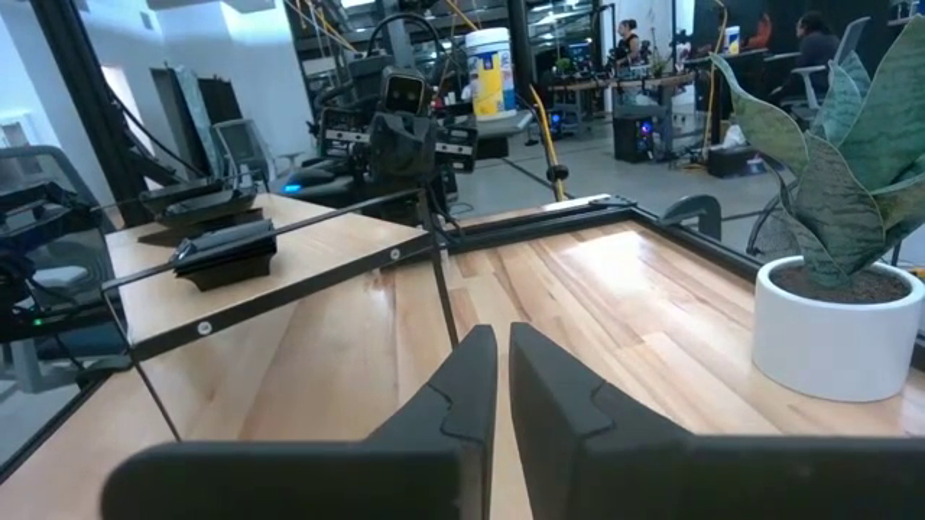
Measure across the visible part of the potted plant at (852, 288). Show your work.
Physical size ~ 21.5 cm
Endpoints: (826, 97), (868, 401)
Apparent size = sqrt((868 - 826)**2 + (401 - 97)**2) = 307 px
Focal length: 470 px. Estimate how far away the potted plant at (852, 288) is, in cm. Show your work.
Depth = focal length * physical size / apparent size = 470 * 21.5 / 307 = 32.9 cm
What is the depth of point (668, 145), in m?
4.487
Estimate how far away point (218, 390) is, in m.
0.468
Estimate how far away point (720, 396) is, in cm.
35.1
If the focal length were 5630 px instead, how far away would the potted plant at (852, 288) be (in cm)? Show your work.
Depth = focal length * physical size / apparent size = 5630 * 21.5 / 307 = 394.3 cm
